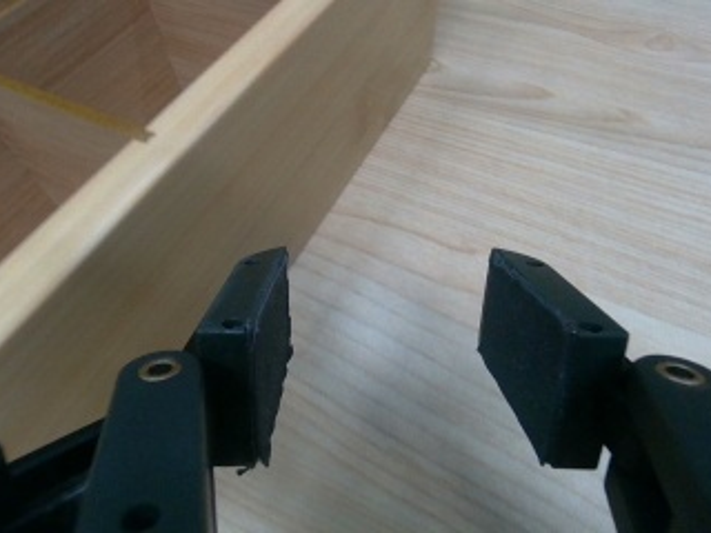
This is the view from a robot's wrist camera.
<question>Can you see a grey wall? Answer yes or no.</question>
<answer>no</answer>
<question>Camera distance of point (356, 316)?</question>
<answer>I'd estimate 16 centimetres.</answer>
<question>What's the camera's distance to point (94, 272)?</question>
<answer>The depth is 9 centimetres.</answer>
